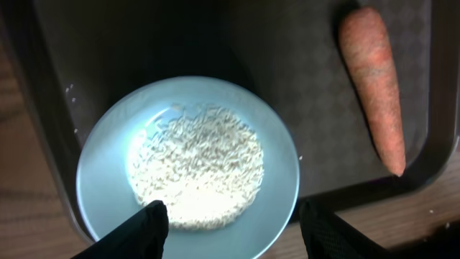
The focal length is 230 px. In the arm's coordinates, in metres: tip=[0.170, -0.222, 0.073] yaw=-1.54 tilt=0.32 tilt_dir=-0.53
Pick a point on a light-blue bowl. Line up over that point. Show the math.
Light-blue bowl: pixel (240, 241)
Where the gripper would land: (213, 161)
Error right in the image ≈ 0.016 m
Error up in the image ≈ -0.053 m
Image right, in the arm's axes = (cos(yaw), sin(yaw)) = (cos(-1.54), sin(-1.54)) = (0.031, -1.000)
Image up, in the arm's axes = (-sin(yaw), cos(yaw)) = (1.000, 0.031)
Move = error right × image right + error up × image up = 0.016 × (0.031, -1.000) + (-0.053) × (1.000, 0.031) = (-0.053, -0.018) m
Goal = tip + move = (0.170, -0.222) + (-0.053, -0.018) = (0.117, -0.240) m
Length of the move = √((-0.053)² + (-0.018)²) = 0.056 m
Lined up already (within 0.02 m)? 0.056 ≥ 0.02, so no
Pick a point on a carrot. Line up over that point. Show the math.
Carrot: pixel (363, 35)
Where the gripper would land: (213, 161)
Error right in the image ≈ 0.094 m
Error up in the image ≈ 0.082 m
Image right, in the arm's axes = (cos(yaw), sin(yaw)) = (cos(-1.54), sin(-1.54)) = (0.031, -1.000)
Image up, in the arm's axes = (-sin(yaw), cos(yaw)) = (1.000, 0.031)
Move = error right × image right + error up × image up = 0.094 × (0.031, -1.000) + 0.082 × (1.000, 0.031) = (0.085, -0.091) m
Goal = tip + move = (0.170, -0.222) + (0.085, -0.091) = (0.255, -0.313) m
Length of the move = √(0.085² + (-0.091)²) = 0.125 m
Lined up already (within 0.02 m)? 0.125 ≥ 0.02, so no
